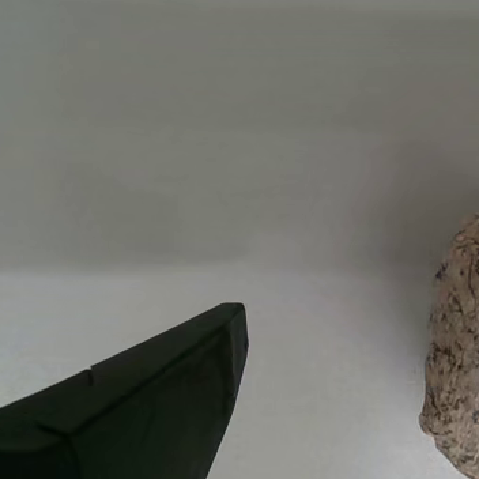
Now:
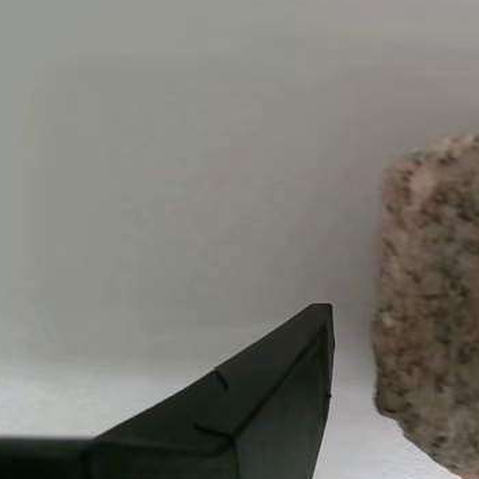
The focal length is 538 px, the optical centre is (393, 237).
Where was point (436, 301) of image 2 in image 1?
moved
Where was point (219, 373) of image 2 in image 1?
on the gripper
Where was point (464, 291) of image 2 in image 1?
moved
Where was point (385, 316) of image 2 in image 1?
moved
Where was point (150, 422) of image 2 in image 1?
on the gripper
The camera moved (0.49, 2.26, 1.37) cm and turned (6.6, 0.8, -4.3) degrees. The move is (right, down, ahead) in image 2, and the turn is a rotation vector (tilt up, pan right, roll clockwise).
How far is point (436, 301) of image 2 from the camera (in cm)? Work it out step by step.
Same point in image 1: it moved, so can't triangulate
Estimated depth: about 9.5 cm
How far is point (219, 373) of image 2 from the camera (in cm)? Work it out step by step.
Same point in image 1: it moves with the camera, so can't triangulate
Estimated depth: about 7.3 cm
